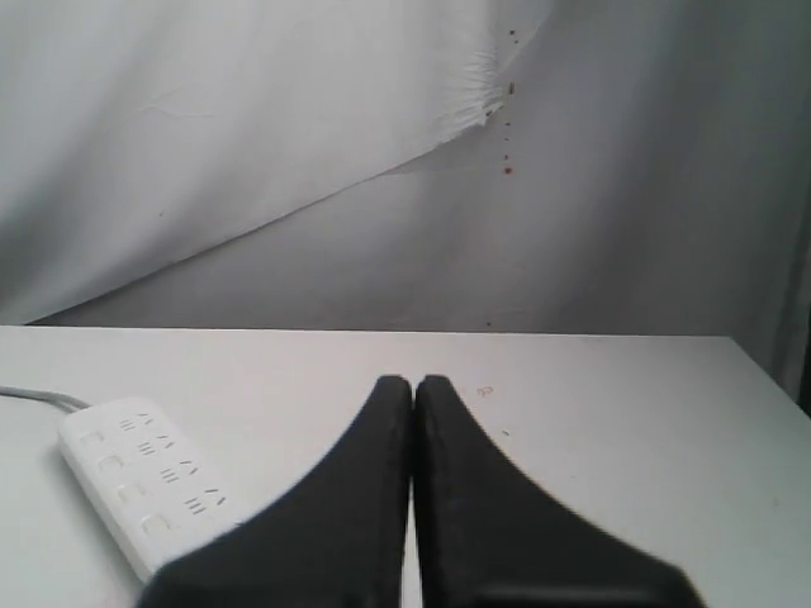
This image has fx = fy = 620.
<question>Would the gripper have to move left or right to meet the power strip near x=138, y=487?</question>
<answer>Left.</answer>
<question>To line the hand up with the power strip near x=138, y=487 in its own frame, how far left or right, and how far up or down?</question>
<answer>0.179 m to the left, 0.209 m down.</answer>
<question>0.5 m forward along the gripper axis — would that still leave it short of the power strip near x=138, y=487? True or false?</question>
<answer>False.</answer>
